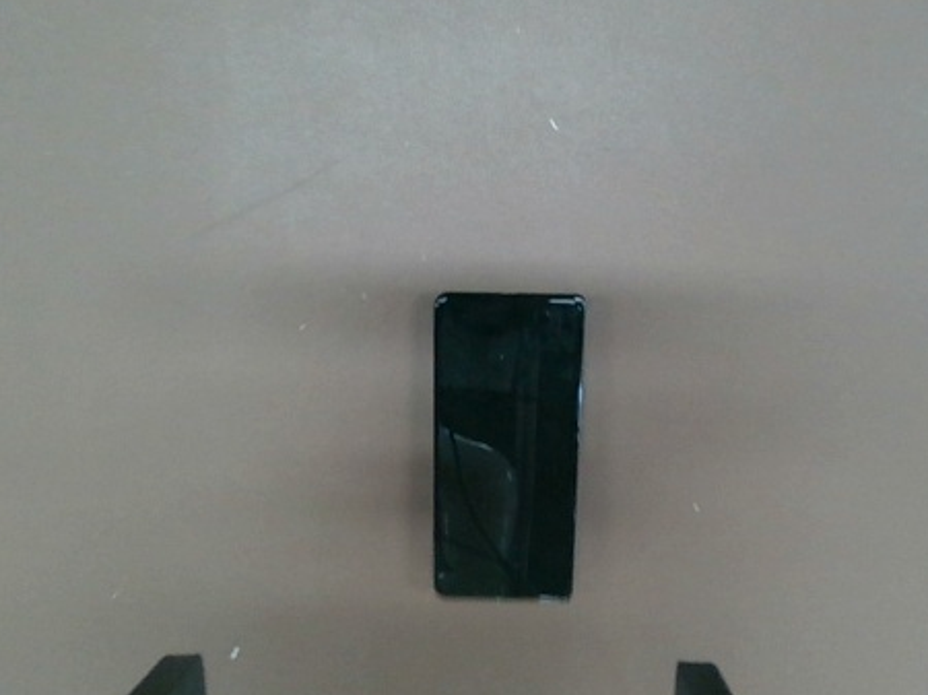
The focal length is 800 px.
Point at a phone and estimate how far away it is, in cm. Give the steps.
Position in the image: (506, 345)
Endpoints: (503, 597), (510, 296)
Apparent span = sqrt((510 - 503)^2 + (597 - 296)^2) = 301 px
Physical span ≈ 15.3 cm
Depth = focal length * physical span / apparent span = 800 * 15.3 / 301 = 40.7 cm
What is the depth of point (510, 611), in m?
0.422
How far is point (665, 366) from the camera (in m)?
0.391
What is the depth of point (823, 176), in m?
0.369
